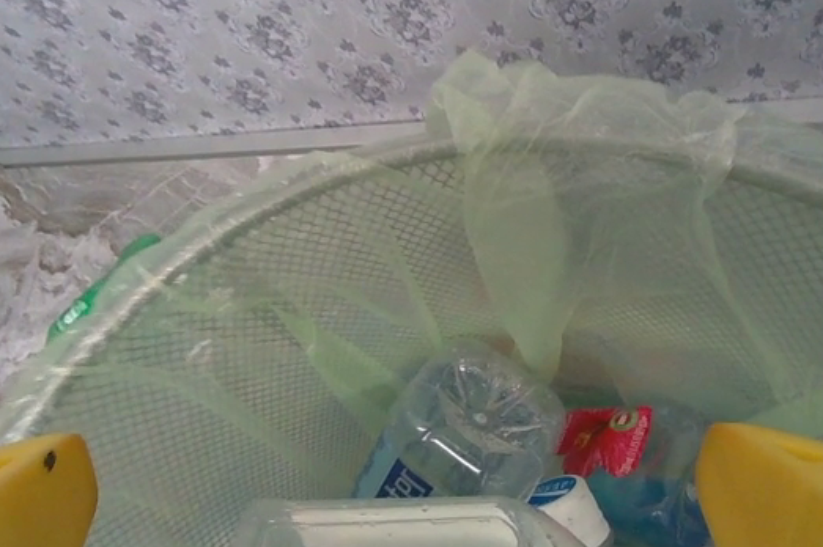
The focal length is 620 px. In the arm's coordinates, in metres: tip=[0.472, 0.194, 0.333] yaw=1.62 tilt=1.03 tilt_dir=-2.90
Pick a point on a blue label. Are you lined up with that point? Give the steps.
Blue label: pixel (567, 484)
Spot straight below the gripper: (515, 532)
Offset right in the picture: about 0.015 m
Offset up in the picture: about 0.020 m
Picture right, in the arm's axes = (cos(yaw), sin(yaw)) = (cos(1.62), sin(1.62)) = (-0.049, 0.999)
Picture up, in the arm's axes = (-sin(yaw), cos(yaw)) = (-0.999, -0.049)
Move = offset right * picture right + offset up * picture up = 0.015 * (-0.049, 0.999) + 0.020 * (-0.999, -0.049) = (-0.021, 0.014) m
Goal = tip + move = (0.472, 0.194) + (-0.021, 0.014) = (0.451, 0.208) m
Distance to move = sqrt((-0.021)^2 + 0.014^2) = 0.025 m
Lined up (within 0.02 m)? 0.025 >= 0.02, so no
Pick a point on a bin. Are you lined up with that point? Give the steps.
Bin: pixel (241, 359)
Spot straight below the gripper: (515, 532)
Offset right in the picture: about -0.073 m
Offset up in the picture: about 0.049 m
Picture right, in the arm's axes = (cos(yaw), sin(yaw)) = (cos(1.62), sin(1.62)) = (-0.049, 0.999)
Picture up, in the arm's axes = (-sin(yaw), cos(yaw)) = (-0.999, -0.049)
Move = offset right * picture right + offset up * picture up = -0.073 * (-0.049, 0.999) + 0.049 * (-0.999, -0.049) = (-0.045, -0.075) m
Goal = tip + move = (0.472, 0.194) + (-0.045, -0.075) = (0.427, 0.119) m
Distance to move = sqrt((-0.045)^2 + (-0.075)^2) = 0.087 m
Lined up (within 0.02 m)? 0.087 >= 0.02, so no
